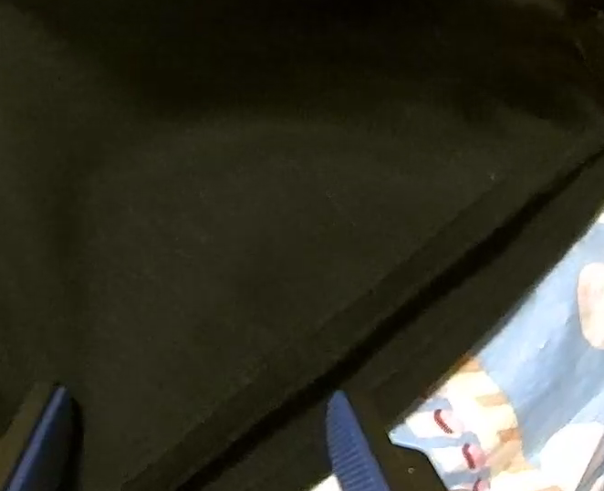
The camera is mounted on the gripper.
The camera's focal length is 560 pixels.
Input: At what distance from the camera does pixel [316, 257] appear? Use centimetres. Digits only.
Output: 14.5
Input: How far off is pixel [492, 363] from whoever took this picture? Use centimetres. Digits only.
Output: 15.7
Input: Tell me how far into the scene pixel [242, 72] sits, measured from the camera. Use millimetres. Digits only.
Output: 167
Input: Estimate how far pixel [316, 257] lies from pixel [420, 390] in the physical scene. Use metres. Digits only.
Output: 0.046
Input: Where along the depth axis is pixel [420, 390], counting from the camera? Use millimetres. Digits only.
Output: 146
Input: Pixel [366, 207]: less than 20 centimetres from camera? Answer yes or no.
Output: Yes
